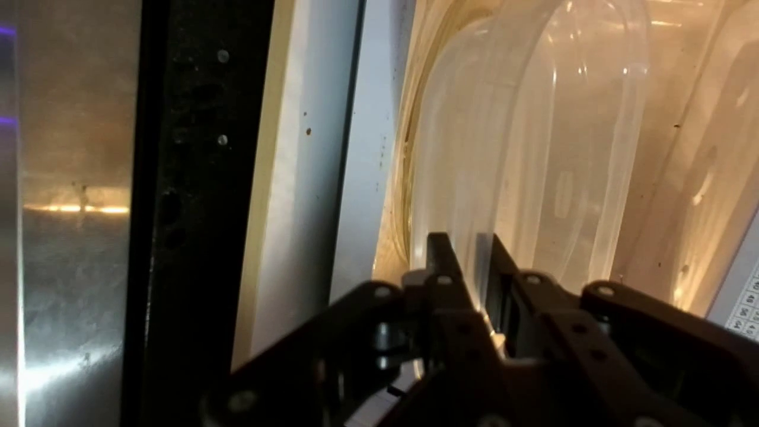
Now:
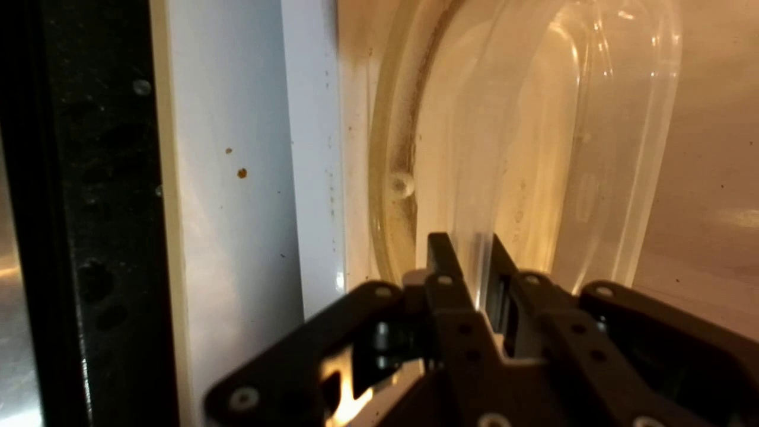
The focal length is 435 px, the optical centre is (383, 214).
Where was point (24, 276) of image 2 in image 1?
[130, 195]
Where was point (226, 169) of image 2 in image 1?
[301, 127]
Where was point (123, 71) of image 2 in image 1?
[213, 42]
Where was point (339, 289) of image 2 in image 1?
[376, 218]
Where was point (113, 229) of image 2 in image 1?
[187, 166]
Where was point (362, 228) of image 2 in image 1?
[397, 176]
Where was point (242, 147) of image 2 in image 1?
[312, 112]
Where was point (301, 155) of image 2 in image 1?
[361, 123]
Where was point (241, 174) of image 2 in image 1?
[307, 132]
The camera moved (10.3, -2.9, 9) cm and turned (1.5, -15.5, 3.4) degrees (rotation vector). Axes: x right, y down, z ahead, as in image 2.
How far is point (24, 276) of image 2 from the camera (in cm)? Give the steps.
Match in image 1: (130, 195)
Lens distortion: small
With the camera's turn undone = (130, 195) rotated by (-1.5, 15.5, -3.4) degrees = (269, 218)
Shift in x = 269 − 24 = 245 px
Pixels from centre = 269 − 383 = -114 px
Depth = (focal length × move right − pixels from centre × move ahead) / shift = (435 × 10.3 − (-114) × 9) / 245 = (4480.5 − (-1026)) / 245 = 5506.5 / 245 = 22.5 cm
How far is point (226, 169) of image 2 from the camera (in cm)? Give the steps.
Match in image 1: (301, 127)
Lens distortion: small
With the camera's turn undone = (301, 127) rotated by (-1.5, 15.5, -3.4) degrees = (415, 142)
Shift in x = 415 − 226 = 189 px
Pixels from centre = 415 − 383 = 32 px
Depth = (focal length × move right − pixels from centre × move ahead) / shift = (435 × 10.3 − 32 × 9) / 189 = (4480.5 − 288) / 189 = 4192.5 / 189 = 22.2 cm
